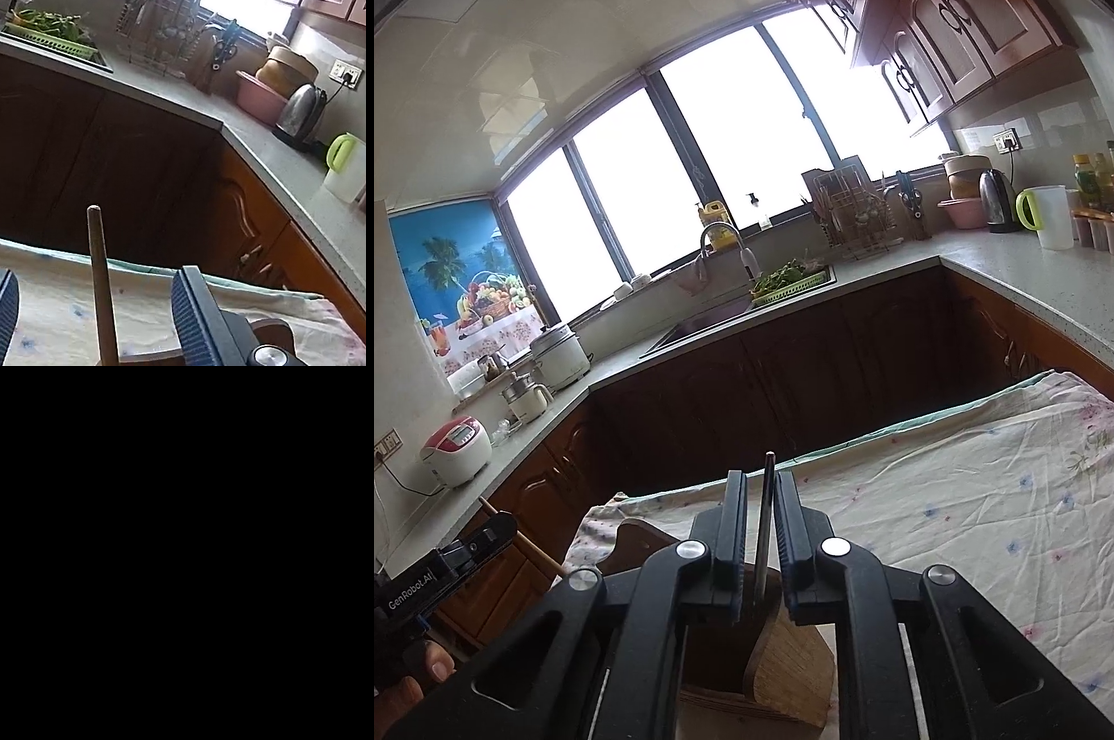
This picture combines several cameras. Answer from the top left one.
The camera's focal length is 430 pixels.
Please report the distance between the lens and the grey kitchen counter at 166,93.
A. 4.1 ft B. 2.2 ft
A

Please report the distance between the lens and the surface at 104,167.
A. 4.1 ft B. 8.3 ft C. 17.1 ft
A

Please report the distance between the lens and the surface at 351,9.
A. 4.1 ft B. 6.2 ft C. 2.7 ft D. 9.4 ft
A

